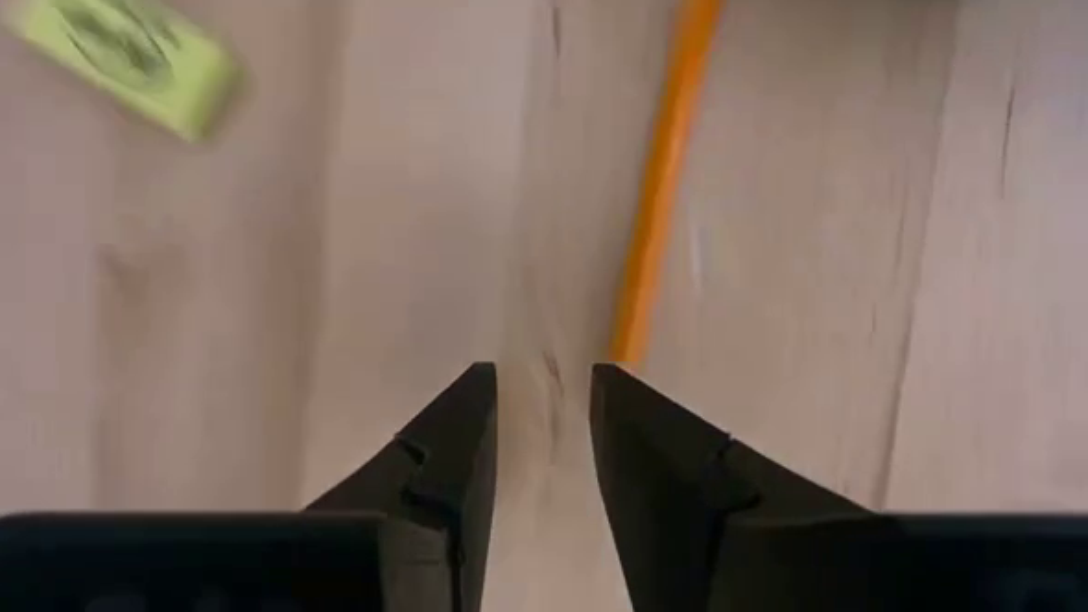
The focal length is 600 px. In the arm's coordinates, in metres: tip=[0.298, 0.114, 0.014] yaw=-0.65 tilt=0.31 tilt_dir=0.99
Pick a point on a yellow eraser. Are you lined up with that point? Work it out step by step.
Yellow eraser: at (126, 45)
Where the gripper would land: (543, 363)
Offset right in the image ≈ -0.090 m
Offset up in the image ≈ 0.070 m
Image right, in the arm's axes = (cos(yaw), sin(yaw)) = (cos(-0.65), sin(-0.65)) = (0.796, -0.605)
Image up, in the arm's axes = (-sin(yaw), cos(yaw)) = (0.605, 0.796)
Move = offset right × image right + offset up × image up = -0.090 × (0.796, -0.605) + 0.070 × (0.605, 0.796) = (-0.029, 0.110) m
Goal = tip + move = (0.298, 0.114) + (-0.029, 0.110) = (0.269, 0.224) m
Distance to move = √((-0.029)² + 0.110²) = 0.114 m
Lined up (within 0.02 m)? 0.114 ≥ 0.02, so no
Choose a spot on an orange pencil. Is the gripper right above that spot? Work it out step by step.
Orange pencil: at (664, 152)
Where the gripper would land: (543, 363)
Offset right in the image ≈ 0.026 m
Offset up in the image ≈ 0.046 m
Image right, in the arm's axes = (cos(yaw), sin(yaw)) = (cos(-0.65), sin(-0.65)) = (0.796, -0.605)
Image up, in the arm's axes = (-sin(yaw), cos(yaw)) = (0.605, 0.796)
Move = offset right × image right + offset up × image up = 0.026 × (0.796, -0.605) + 0.046 × (0.605, 0.796) = (0.049, 0.021) m
Goal = tip + move = (0.298, 0.114) + (0.049, 0.021) = (0.347, 0.135) m
Distance to move = √(0.049² + 0.021²) = 0.053 m
Lined up (within 0.02 m)? 0.053 ≥ 0.02, so no
